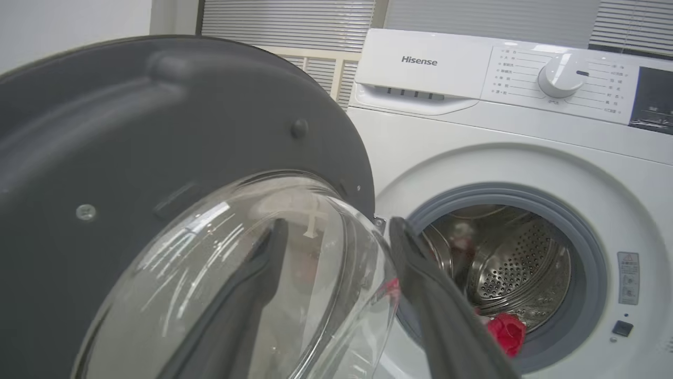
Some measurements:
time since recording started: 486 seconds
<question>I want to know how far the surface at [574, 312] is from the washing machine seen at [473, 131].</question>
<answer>33.5 cm.</answer>
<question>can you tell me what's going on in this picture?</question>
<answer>a gripper with two dark fingers is in front of a white hisense washing machine with its door open and something red at the drum opening.</answer>
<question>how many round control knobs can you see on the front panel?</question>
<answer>just one</answer>
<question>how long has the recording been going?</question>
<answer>it's been going for 486 seconds.</answer>
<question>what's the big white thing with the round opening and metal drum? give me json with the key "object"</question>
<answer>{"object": "washing machine"}</answer>
